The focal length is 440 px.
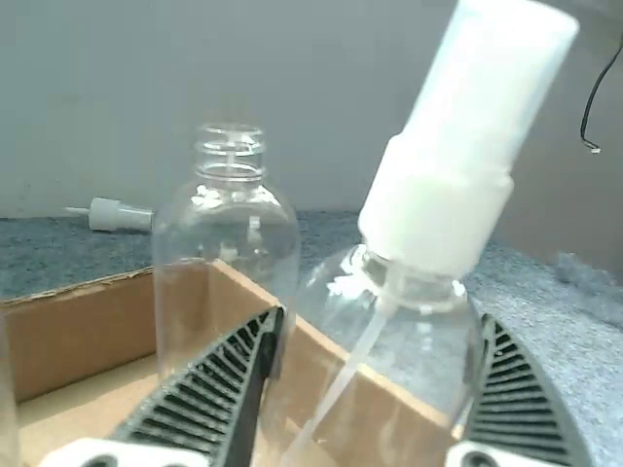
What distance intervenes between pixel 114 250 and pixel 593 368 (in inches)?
11.54

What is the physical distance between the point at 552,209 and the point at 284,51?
0.441 meters

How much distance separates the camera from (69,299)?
159 mm

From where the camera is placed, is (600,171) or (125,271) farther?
(600,171)

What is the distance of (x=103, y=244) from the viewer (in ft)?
0.941

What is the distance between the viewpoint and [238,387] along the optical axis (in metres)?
0.094

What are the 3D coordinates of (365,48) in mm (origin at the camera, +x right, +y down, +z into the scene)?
(37, -161, 381)

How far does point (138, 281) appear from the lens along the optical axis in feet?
0.580

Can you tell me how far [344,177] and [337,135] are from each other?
0.042 m

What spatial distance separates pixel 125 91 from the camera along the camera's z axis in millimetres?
309

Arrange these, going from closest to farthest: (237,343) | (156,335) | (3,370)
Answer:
1. (237,343)
2. (3,370)
3. (156,335)

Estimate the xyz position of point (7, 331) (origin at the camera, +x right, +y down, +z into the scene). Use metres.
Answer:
(-0.103, 0.032, 0.143)

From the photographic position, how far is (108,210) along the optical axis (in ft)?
0.989

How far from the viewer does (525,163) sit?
0.539 metres

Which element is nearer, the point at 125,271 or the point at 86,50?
the point at 125,271

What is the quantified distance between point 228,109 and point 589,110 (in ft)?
1.380

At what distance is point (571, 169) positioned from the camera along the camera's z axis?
1.926 ft

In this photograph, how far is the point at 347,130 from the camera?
1.334 ft

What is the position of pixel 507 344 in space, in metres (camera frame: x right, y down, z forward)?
(0.044, 0.026, 0.104)

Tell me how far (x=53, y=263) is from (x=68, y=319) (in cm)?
11.5

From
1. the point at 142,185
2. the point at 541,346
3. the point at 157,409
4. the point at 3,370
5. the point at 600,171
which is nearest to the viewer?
the point at 157,409

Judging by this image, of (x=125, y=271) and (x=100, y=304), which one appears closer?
(x=100, y=304)

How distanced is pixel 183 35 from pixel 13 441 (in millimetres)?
269
